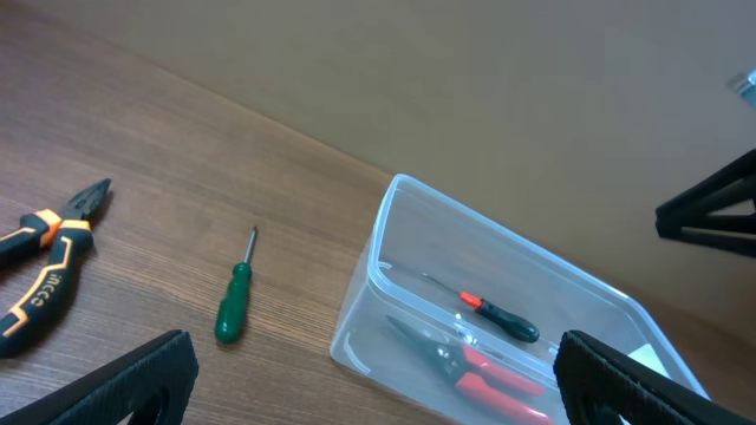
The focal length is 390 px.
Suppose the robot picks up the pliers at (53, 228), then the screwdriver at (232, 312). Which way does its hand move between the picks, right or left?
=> right
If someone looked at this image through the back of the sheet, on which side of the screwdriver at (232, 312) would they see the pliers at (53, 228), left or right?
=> right
